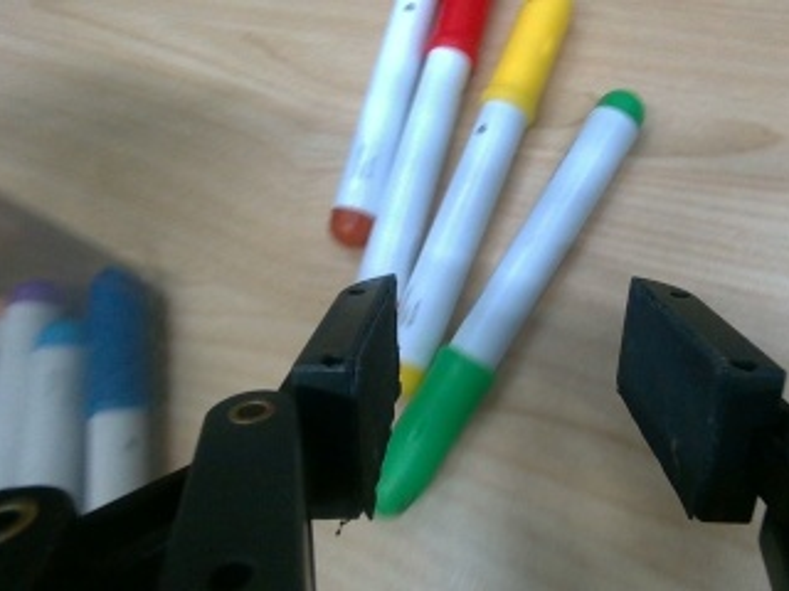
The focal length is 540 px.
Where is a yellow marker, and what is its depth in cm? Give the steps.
Location: (506, 109)
Edge pixels: (452, 183), (493, 200)
Size in the image = sqrt((493 - 452)^2 + (200 - 183)^2) = 44 px
Physical size: about 1.3 cm
Depth = focal length * physical size / size in the image = 540 * 1.3 / 44 = 16.0 cm
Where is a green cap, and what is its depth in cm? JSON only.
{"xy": [457, 385], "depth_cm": 14.0}
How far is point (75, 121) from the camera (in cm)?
21.6
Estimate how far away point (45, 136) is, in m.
0.22
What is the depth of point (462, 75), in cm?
16.8
